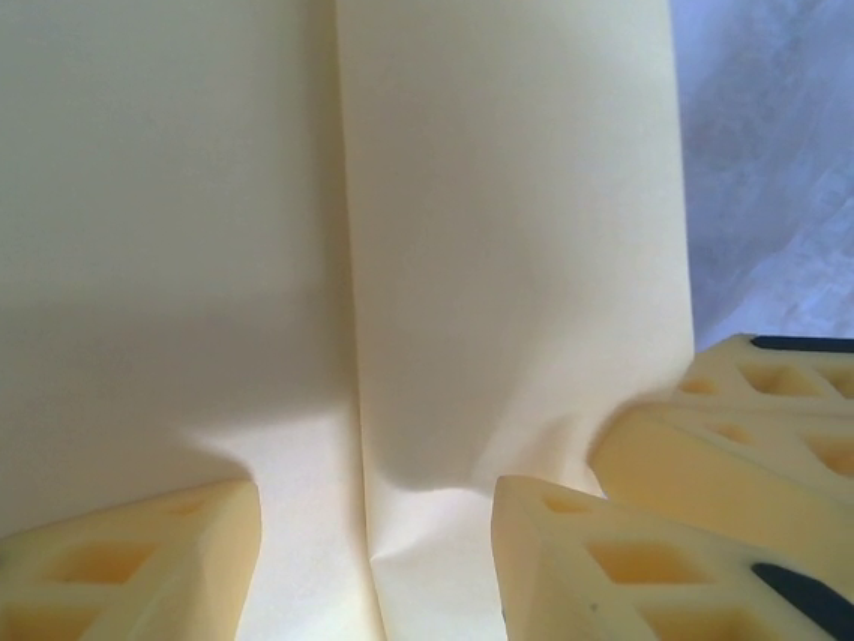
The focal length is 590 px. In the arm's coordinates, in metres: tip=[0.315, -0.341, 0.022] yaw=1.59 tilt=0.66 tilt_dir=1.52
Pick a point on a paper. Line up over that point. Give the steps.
Paper: pixel (141, 287)
Going straight down, the gripper lands at: (340, 472)
Error right in the picture ≈ -0.025 m
Error up in the picture ≈ 0.042 m
Picture right, in the arm's axes = (cos(yaw), sin(yaw)) = (cos(1.59), sin(1.59)) = (-0.019, 1.000)
Picture up, in the arm's axes = (-sin(yaw), cos(yaw)) = (-1.000, -0.019)
Move = error right × picture right + error up × picture up = -0.025 × (-0.019, 1.000) + 0.042 × (-1.000, -0.019) = (-0.042, -0.026) m
New position = tip + move = (0.315, -0.341) + (-0.042, -0.026) = (0.273, -0.367) m
Length of the move = √((-0.042)² + (-0.026)²) = 0.049 m
Lined up before moving (within 0.02 m)? 0.049 ≥ 0.02, so no
